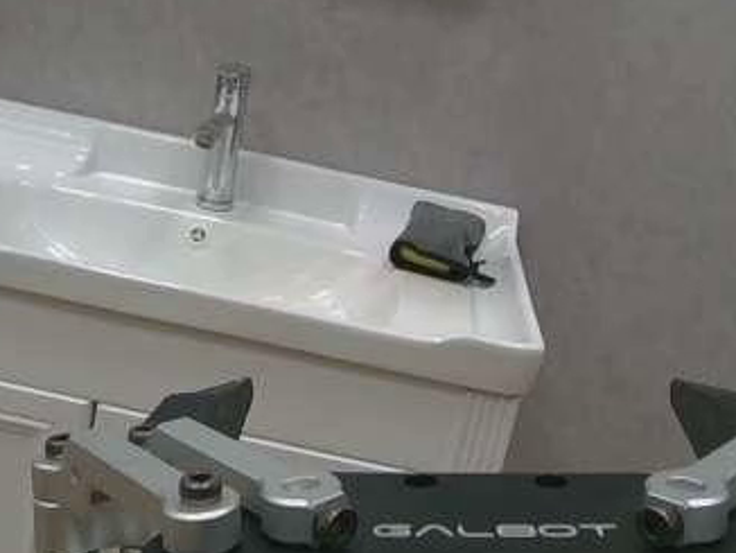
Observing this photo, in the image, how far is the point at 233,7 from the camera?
1.13 m

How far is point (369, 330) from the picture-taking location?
2.417 ft

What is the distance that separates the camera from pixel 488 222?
114.1 cm

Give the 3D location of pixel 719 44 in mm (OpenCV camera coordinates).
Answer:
(447, -295, 1075)

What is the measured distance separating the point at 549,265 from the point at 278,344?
1.797 ft

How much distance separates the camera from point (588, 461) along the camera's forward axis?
4.099ft

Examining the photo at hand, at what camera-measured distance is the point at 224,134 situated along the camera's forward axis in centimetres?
109.9

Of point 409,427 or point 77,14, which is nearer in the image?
point 409,427

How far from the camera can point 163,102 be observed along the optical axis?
117.8 cm

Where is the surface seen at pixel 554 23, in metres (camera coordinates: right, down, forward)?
(0.238, -0.324, 1.094)

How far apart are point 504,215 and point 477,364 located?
0.44 m

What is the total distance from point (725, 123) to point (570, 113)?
0.20 m

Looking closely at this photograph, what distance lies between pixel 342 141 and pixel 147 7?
307 millimetres

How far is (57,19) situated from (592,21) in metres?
0.70

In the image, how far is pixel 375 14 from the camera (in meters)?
1.12

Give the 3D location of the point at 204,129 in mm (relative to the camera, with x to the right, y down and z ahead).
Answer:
(-202, -184, 1098)

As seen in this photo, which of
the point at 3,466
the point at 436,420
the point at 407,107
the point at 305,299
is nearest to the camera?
the point at 436,420

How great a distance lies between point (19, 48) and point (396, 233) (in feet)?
1.84

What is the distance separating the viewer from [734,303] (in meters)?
1.17

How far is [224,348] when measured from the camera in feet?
2.50

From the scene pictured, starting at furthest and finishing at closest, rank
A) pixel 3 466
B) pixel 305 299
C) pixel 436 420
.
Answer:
pixel 305 299 → pixel 3 466 → pixel 436 420

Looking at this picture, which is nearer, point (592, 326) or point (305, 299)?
point (305, 299)

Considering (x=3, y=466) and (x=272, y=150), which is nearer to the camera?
(x=3, y=466)
